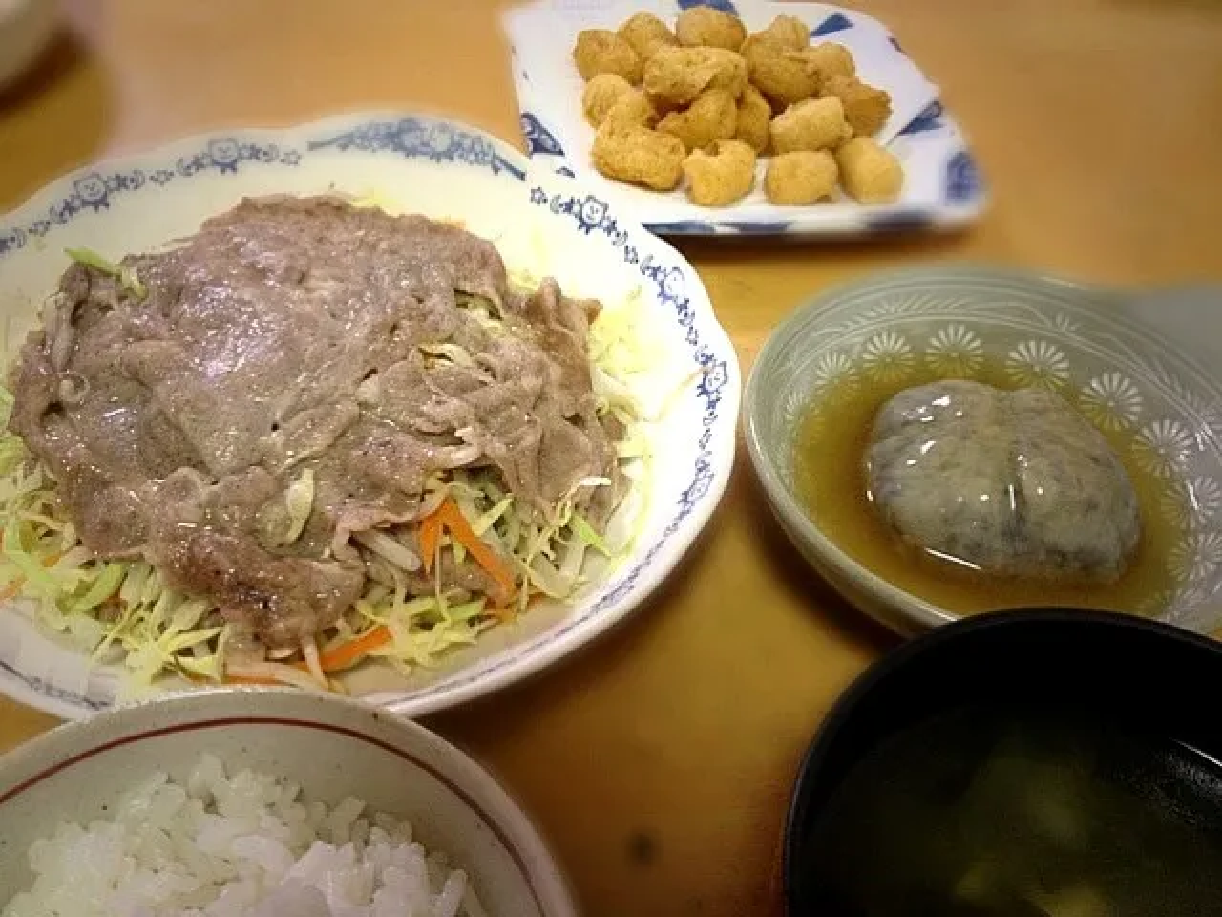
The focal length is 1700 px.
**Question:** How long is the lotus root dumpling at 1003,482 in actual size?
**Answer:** 78 mm

